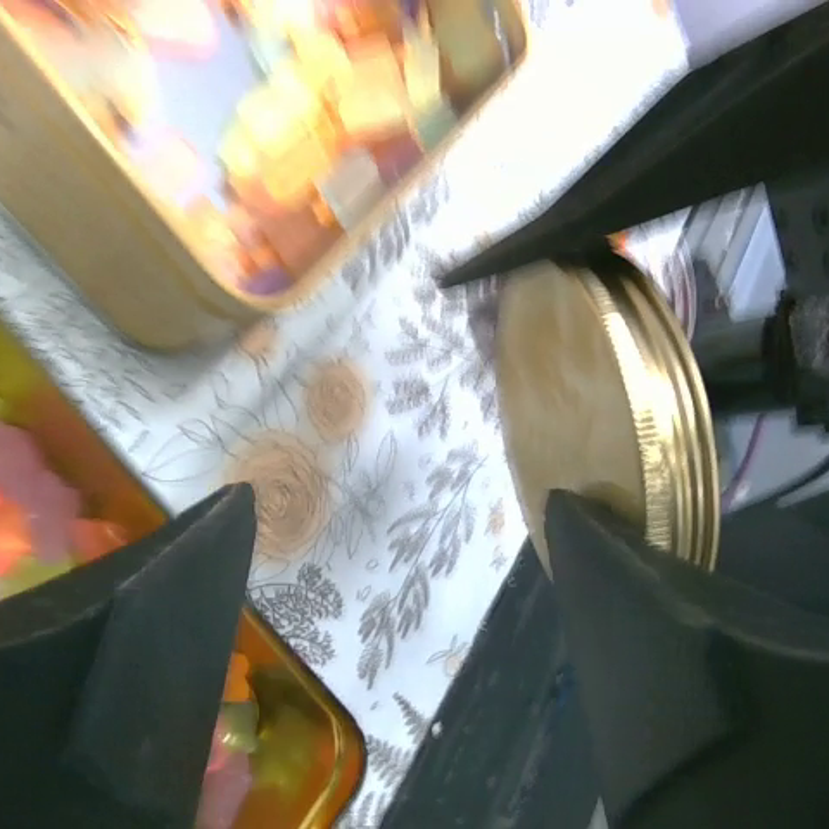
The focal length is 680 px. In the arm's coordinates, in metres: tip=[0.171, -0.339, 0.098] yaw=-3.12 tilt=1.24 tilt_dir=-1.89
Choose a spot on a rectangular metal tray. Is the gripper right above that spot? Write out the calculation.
Rectangular metal tray: pixel (308, 764)
Where the gripper would land: (214, 519)
Gap right in the picture ≈ 0.011 m
Gap up in the picture ≈ -0.064 m
Picture right, in the arm's axes = (cos(yaw), sin(yaw)) = (cos(-3.12), sin(-3.12)) = (-1.000, -0.022)
Picture up, in the arm's axes = (-sin(yaw), cos(yaw)) = (0.022, -1.000)
Move = gap right × picture right + gap up × picture up = 0.011 × (-1.000, -0.022) + (-0.064) × (0.022, -1.000) = (-0.012, 0.064) m
Target = tip + move = (0.171, -0.339) + (-0.012, 0.064) = (0.159, -0.275) m
Distance to move = √((-0.012)² + 0.064²) = 0.065 m
Lined up (within 0.02 m)? 0.065 ≥ 0.02, so no
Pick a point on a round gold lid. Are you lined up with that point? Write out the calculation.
Round gold lid: pixel (603, 406)
Where the gripper would land: (214, 519)
Gap right in the picture ≈ 0.019 m
Gap up in the picture ≈ 0.019 m
Picture right, in the arm's axes = (cos(yaw), sin(yaw)) = (cos(-3.12), sin(-3.12)) = (-1.000, -0.022)
Picture up, in the arm's axes = (-sin(yaw), cos(yaw)) = (0.022, -1.000)
Move = gap right × picture right + gap up × picture up = 0.019 × (-1.000, -0.022) + 0.019 × (0.022, -1.000) = (-0.019, -0.019) m
Target = tip + move = (0.171, -0.339) + (-0.019, -0.019) = (0.152, -0.358) m
Distance to move = √((-0.019)² + (-0.019)²) = 0.027 m
Lined up (within 0.02 m)? 0.027 ≥ 0.02, so no
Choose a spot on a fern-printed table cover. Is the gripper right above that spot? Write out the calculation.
Fern-printed table cover: pixel (354, 410)
Where the gripper would land: (214, 519)
Gap right in the picture ≈ 0.051 m
Gap up in the picture ≈ 0.043 m
Picture right, in the arm's axes = (cos(yaw), sin(yaw)) = (cos(-3.12), sin(-3.12)) = (-1.000, -0.022)
Picture up, in the arm's axes = (-sin(yaw), cos(yaw)) = (0.022, -1.000)
Move = gap right × picture right + gap up × picture up = 0.051 × (-1.000, -0.022) + 0.043 × (0.022, -1.000) = (-0.050, -0.044) m
Target = tip + move = (0.171, -0.339) + (-0.050, -0.044) = (0.121, -0.383) m
Distance to move = √((-0.050)² + (-0.044)²) = 0.067 m
Lined up (within 0.02 m)? 0.067 ≥ 0.02, so no
